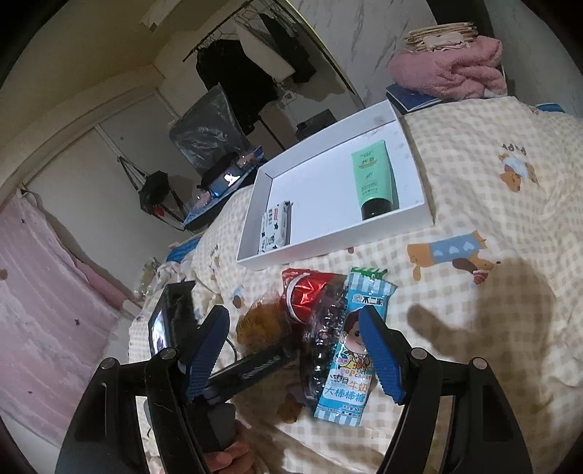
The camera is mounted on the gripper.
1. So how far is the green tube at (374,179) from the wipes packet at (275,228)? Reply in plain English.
Approximately 15.6cm.
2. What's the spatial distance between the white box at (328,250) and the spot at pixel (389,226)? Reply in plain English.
Roughly 8.1cm.
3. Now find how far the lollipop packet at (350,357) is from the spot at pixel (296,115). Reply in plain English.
That's roughly 189.6cm.
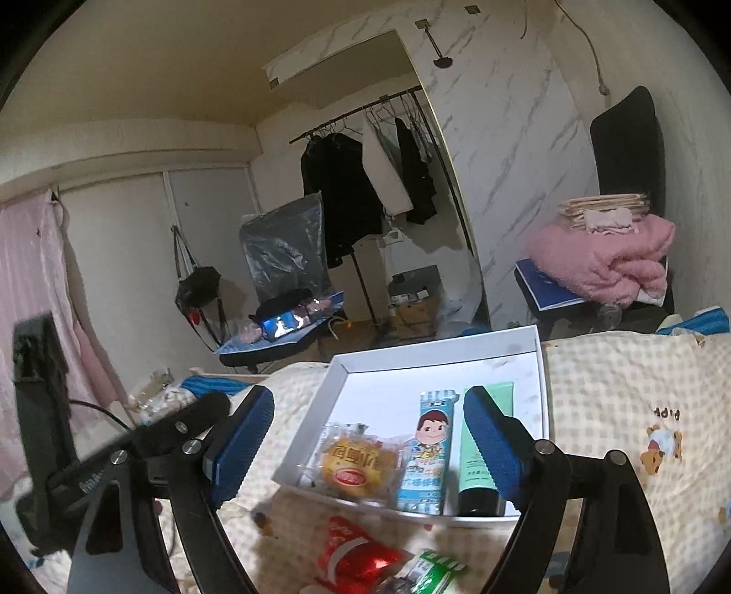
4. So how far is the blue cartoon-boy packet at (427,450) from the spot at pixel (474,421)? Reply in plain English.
Approximately 15.9cm.
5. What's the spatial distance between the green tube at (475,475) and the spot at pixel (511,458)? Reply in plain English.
Roughly 13.8cm.
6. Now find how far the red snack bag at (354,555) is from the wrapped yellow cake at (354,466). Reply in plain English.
That's roughly 8.1cm.
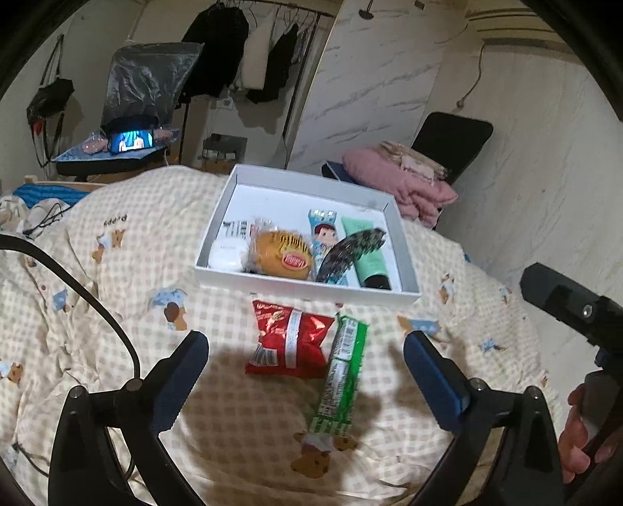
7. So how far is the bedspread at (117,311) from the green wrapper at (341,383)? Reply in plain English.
Approximately 28.4cm.
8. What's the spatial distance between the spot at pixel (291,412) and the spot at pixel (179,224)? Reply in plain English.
Roughly 26.5cm.
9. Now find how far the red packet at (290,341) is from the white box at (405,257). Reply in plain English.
That's roughly 20.4cm.
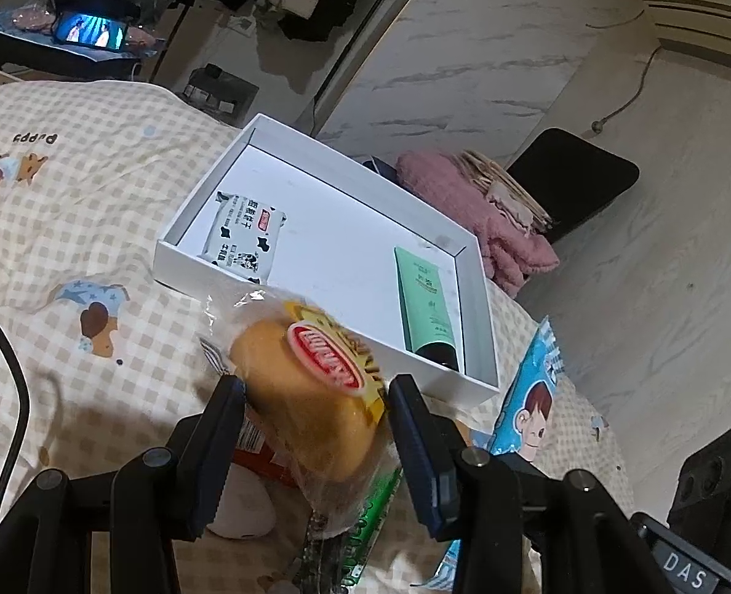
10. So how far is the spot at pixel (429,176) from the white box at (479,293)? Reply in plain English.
Approximately 56.6cm.
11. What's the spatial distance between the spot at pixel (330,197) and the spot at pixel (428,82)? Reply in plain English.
Roughly 106.3cm.
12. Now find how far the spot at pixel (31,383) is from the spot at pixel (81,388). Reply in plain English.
That's roughly 2.9cm.
